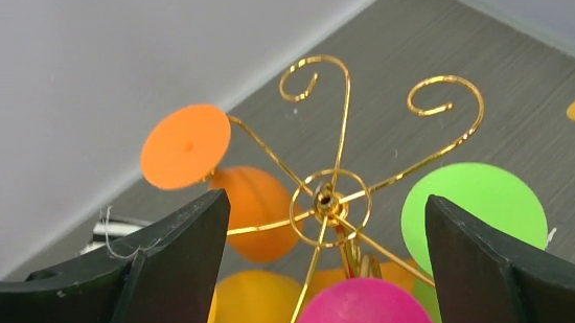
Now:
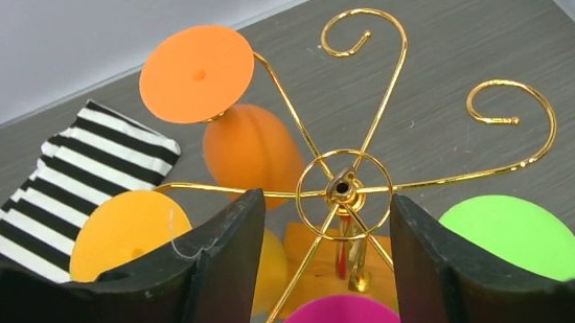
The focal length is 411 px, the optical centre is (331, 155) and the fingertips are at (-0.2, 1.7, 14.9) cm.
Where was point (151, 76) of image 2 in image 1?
[149, 158]
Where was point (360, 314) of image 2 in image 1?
[367, 292]
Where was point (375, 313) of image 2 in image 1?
[381, 289]
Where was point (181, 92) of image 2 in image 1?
[176, 164]
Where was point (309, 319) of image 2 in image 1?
[321, 306]
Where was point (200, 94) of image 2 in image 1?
[191, 161]
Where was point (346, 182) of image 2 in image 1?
[327, 195]
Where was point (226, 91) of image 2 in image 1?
[212, 153]
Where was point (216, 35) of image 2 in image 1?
[196, 112]
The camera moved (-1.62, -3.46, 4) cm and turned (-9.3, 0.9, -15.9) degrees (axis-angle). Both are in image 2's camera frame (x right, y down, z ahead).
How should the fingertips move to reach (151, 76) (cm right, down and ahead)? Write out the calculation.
Match in image 1: (149, 158)
Lens distortion: small
With the camera's turn undone = (149, 158) rotated by (9.3, -0.9, 15.9) degrees = (153, 39)
Disparity in y = 39 - 76 = -37 px
Pixels from centre = 39 - 155 = -116 px
Depth = (focal length · move down - pixels from centre · move ahead) / disparity = (411 · (-3.46) - (-116) · 4) / (-37) = (-1422.06 - (-464)) / (-37) = -958.06 / (-37) = 25.9 cm
Right of the camera = (x - centre x) · depth / focal length = (151 - 331) · 25.9 / 411 = -11.3 cm
Down from the camera = (y - centre y) · depth / focal length = (76 - 155) · 25.9 / 411 = -5.0 cm
Offset = (right, down, depth) - fingertips = (-11.3, -5.0, 25.9) - (-0.2, 1.7, 14.9) = (-11.1, -6.7, 11.0) cm
Between the fingers? no
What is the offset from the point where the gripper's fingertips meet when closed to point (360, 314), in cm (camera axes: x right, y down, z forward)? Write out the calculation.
Match in image 1: (367, 292)
Lens distortion: small
With the camera's turn undone = (367, 292) rotated by (9.3, -0.9, 15.9) degrees = (331, 225)
Disparity in y = 225 - 314 = -89 px
Pixels from centre = 225 - 155 = 70 px
Depth = (focal length · move down - pixels from centre · move ahead) / disparity = (411 · (-3.46) - 70 · 4) / (-89) = (-1422.06 - 280) / (-89) = -1702.06 / (-89) = 19.1 cm
Right of the camera = (x - centre x) · depth / focal length = (360 - 331) · 19.1 / 411 = 1.3 cm
Down from the camera = (y - centre y) · depth / focal length = (314 - 155) · 19.1 / 411 = 7.4 cm
Offset = (right, down, depth) - fingertips = (1.3, 7.4, 19.1) - (-0.2, 1.7, 14.9) = (1.5, 5.7, 4.2) cm
Between the fingers? no
